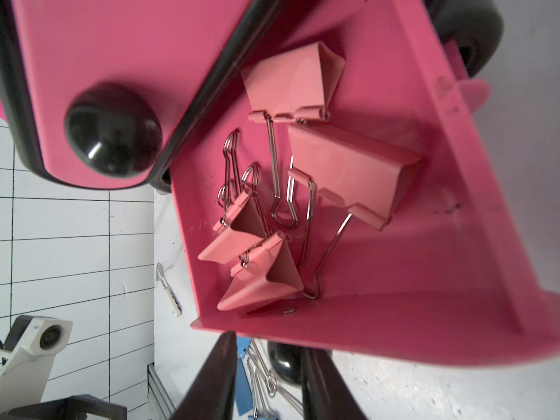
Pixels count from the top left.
How distant is the spot at pixel (72,365) from the spot at pixel (97,142)? I need it in inches.
26.8 inches

need distance the spot at pixel (415,381) to the spot at pixel (303,118)
I need it in inches.
6.3 inches

What distance is the spot at pixel (303,118) from the camera at? I need it in inches.
4.0 inches

